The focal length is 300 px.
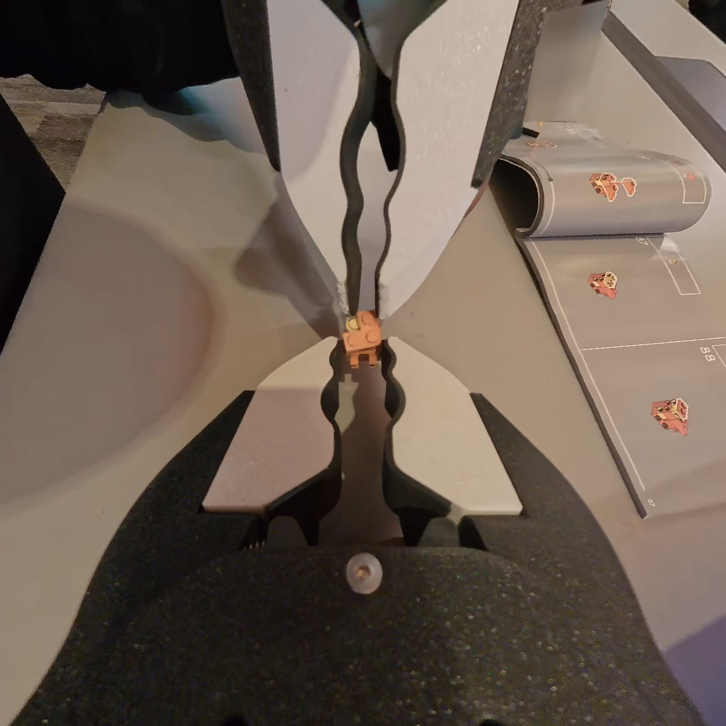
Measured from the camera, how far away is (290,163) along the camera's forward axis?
0.099 meters

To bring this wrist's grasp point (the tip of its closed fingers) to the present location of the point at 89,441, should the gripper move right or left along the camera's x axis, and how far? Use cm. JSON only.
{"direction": "left", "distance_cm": 13.1}

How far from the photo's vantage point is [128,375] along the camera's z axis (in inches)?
6.34

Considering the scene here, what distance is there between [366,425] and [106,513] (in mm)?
123

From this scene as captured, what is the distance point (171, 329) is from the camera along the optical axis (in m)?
0.174

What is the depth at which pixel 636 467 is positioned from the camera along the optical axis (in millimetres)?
165

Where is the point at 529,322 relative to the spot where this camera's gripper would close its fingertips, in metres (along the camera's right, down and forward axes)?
(0.110, -0.017, 0.057)

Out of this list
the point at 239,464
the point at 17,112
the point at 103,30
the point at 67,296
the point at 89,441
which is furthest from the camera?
the point at 17,112

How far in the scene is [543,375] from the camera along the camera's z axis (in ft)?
0.609

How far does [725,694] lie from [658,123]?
0.468m

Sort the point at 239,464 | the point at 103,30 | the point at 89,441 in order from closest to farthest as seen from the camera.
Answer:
the point at 239,464 → the point at 89,441 → the point at 103,30

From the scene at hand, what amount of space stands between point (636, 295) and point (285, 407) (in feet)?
0.840

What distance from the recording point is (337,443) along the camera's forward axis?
0.256 ft

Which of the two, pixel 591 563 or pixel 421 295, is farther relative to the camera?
pixel 421 295

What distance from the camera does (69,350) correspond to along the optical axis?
0.535 ft

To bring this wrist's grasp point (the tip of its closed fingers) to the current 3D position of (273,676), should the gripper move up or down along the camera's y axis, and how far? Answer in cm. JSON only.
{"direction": "down", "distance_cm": 5.0}

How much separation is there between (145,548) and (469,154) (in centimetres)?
12.1

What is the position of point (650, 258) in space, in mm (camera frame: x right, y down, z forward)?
(216, -79, 229)

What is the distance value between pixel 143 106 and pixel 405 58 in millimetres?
291

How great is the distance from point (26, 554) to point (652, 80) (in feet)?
2.240

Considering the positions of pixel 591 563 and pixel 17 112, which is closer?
pixel 591 563

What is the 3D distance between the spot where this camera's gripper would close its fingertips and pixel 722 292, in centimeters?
28.7

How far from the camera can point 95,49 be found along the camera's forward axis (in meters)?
0.216

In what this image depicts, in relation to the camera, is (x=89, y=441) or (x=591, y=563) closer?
(x=591, y=563)

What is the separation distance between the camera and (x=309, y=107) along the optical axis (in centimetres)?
9.1

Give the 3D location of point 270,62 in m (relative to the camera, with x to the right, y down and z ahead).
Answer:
(-0.027, -0.087, 0.088)

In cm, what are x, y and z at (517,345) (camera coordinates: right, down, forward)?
(9.8, -1.1, 19.3)
